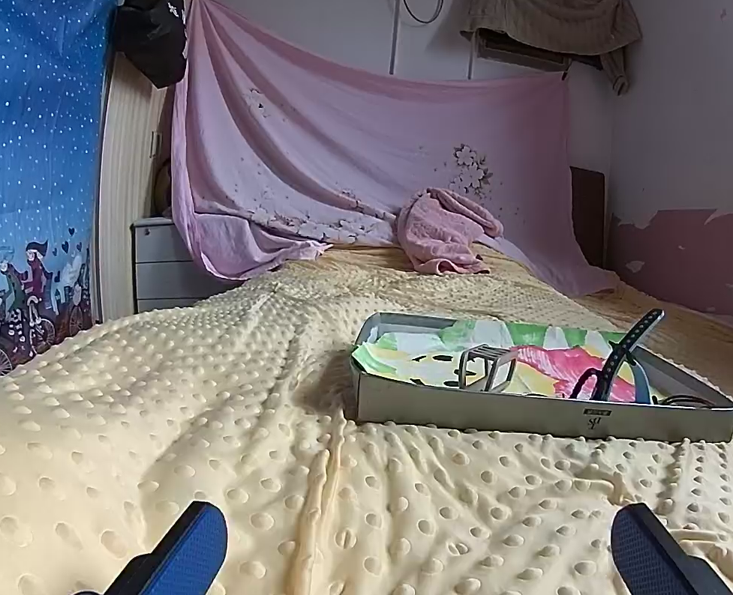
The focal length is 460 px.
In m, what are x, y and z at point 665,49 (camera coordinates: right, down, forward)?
(1.145, -1.082, 1.394)

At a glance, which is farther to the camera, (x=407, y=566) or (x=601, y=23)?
(x=601, y=23)

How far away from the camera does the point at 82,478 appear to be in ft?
0.484

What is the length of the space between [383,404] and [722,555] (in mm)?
242

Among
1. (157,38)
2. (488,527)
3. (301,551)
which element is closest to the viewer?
(301,551)

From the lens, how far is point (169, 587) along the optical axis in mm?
72

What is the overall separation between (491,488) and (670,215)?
5.432 ft

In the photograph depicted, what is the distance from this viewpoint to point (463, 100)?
6.020ft

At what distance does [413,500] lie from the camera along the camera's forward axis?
0.234 m

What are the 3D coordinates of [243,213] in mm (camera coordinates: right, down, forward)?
(-404, -281, 1470)

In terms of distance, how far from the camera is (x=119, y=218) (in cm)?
136.2

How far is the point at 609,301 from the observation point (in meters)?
1.412

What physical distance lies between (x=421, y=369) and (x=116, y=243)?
128.5cm

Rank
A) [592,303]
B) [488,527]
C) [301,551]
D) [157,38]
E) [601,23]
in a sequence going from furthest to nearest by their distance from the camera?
[601,23] → [592,303] → [157,38] → [488,527] → [301,551]

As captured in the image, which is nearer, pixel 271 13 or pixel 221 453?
pixel 221 453

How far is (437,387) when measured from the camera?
31.2 centimetres

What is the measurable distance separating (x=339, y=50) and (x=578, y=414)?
6.296 ft

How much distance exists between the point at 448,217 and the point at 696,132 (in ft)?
3.214

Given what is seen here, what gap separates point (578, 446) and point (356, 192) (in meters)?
1.482

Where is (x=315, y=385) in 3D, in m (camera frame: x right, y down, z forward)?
(-0.043, 0.073, 0.382)

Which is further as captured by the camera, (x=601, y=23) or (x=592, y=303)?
(x=601, y=23)

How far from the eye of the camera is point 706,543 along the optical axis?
0.566 feet

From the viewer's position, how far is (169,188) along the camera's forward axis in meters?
1.565
